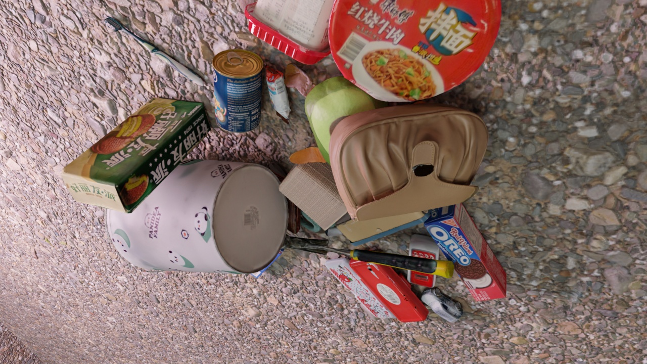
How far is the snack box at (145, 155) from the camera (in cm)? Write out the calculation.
Edges: (76, 201), (202, 103)
True size ≈ 26.7 cm
Size in the image = √((202 − 76)² + (201 − 103)²) = 160 px
Focal length ≈ 460 px
Depth = focal length × true size ÷ size in the image = 460 × 26.7 ÷ 160 = 76.8 cm
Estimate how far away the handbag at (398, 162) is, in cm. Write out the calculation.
Edges: (329, 154), (485, 154)
True size ≈ 20.4 cm
Size in the image = 485 − 329 = 156 px
Depth = focal length × true size ÷ size in the image = 460 × 20.4 ÷ 156 = 60.2 cm
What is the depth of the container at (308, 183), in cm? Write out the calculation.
Edges: (291, 154), (335, 223)
True size ≈ 13.9 cm
Size in the image = √((335 − 291)² + (223 − 154)²) = 82 px
Depth = focal length × true size ÷ size in the image = 460 × 13.9 ÷ 82 = 78.0 cm
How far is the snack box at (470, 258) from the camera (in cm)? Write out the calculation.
Edges: (438, 208), (497, 298)
True size ≈ 18.4 cm
Size in the image = √((497 − 438)² + (298 − 208)²) = 108 px
Depth = focal length × true size ÷ size in the image = 460 × 18.4 ÷ 108 = 78.4 cm
